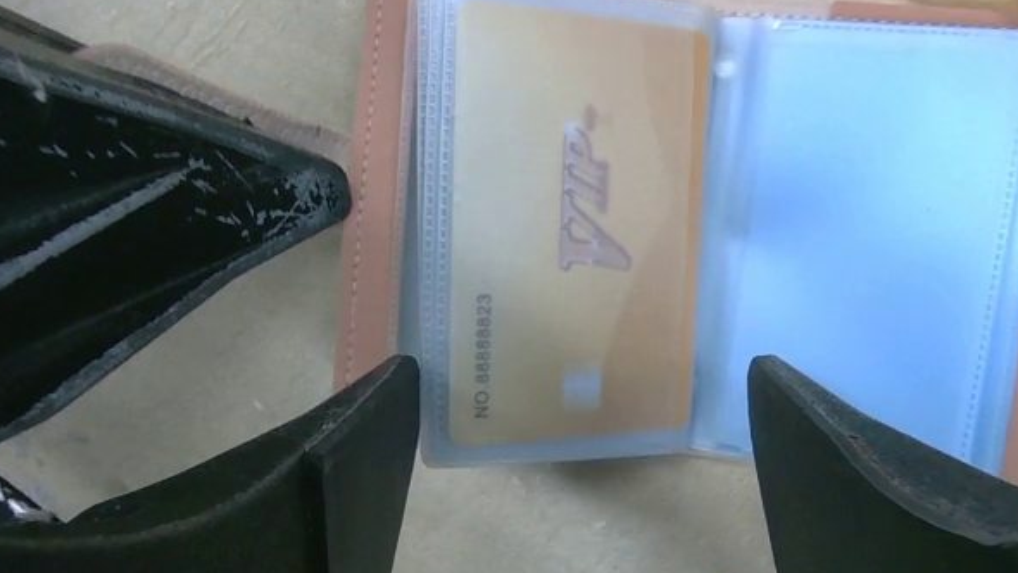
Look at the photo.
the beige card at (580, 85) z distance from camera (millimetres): 146
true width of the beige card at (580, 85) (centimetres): 5
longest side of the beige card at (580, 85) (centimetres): 8
